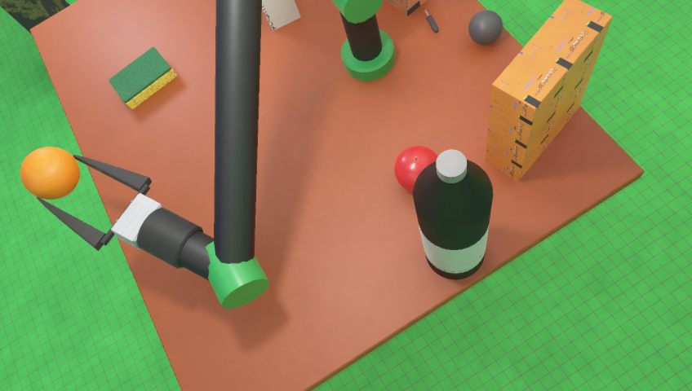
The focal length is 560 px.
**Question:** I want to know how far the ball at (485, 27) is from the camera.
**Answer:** 91 cm

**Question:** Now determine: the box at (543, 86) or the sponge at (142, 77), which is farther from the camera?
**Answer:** the sponge

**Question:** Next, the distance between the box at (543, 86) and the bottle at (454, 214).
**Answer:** 21 cm

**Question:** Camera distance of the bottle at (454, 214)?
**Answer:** 59 cm

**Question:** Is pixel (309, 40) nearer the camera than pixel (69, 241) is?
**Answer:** yep

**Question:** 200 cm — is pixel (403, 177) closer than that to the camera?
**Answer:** yep

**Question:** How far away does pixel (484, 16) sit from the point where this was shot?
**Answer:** 91 cm

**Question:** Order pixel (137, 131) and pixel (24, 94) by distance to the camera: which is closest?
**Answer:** pixel (137, 131)

